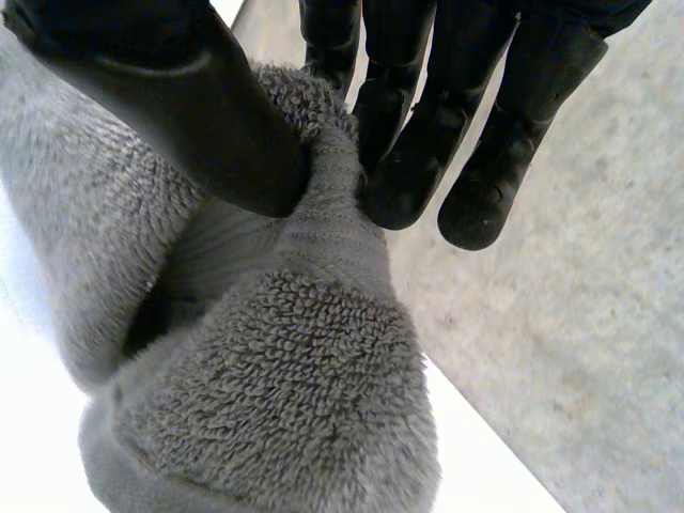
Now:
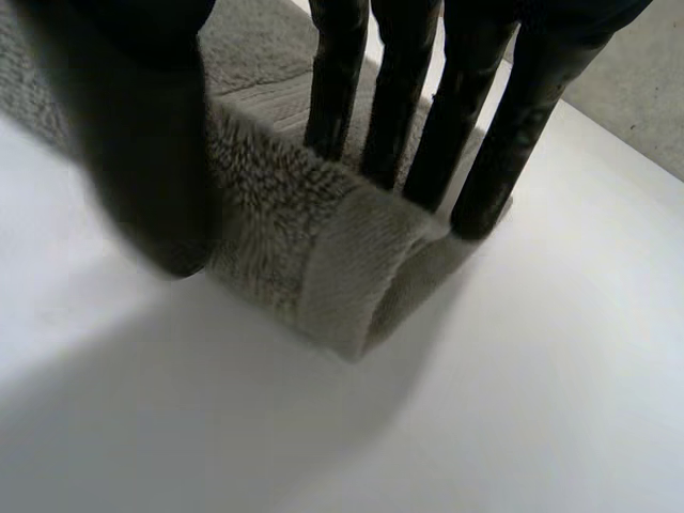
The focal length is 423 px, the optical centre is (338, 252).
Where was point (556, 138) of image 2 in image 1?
[443, 446]
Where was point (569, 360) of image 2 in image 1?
out of view
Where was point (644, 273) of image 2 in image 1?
out of view
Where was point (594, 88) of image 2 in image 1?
[484, 395]
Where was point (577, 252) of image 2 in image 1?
out of view
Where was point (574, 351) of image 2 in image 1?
out of view
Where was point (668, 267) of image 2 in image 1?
out of view
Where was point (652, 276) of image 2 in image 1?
out of view
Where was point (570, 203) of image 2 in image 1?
out of view
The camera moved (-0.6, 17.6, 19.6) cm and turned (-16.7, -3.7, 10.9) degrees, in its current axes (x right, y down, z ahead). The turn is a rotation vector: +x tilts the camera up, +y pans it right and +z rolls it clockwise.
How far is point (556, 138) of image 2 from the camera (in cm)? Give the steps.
Same point in image 1: (443, 446)
Lens distortion: small
With the camera's turn undone = (443, 446) rotated by (16.7, 3.7, -10.9) degrees = (485, 290)
Shift in y = 290 - 138 = 152 px
Pixels from centre = 290 - 252 = 38 px
Depth = (focal length * move down - pixels from centre * move ahead) / shift = (423 * 17.6 - 38 * 19.6) / 152 = (7444.8 - 744.8) / 152 = 6700 / 152 = 44.1 cm
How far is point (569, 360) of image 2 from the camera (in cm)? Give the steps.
Same point in image 1: out of view, so can't triangulate
Depth ≈ 25.0 cm
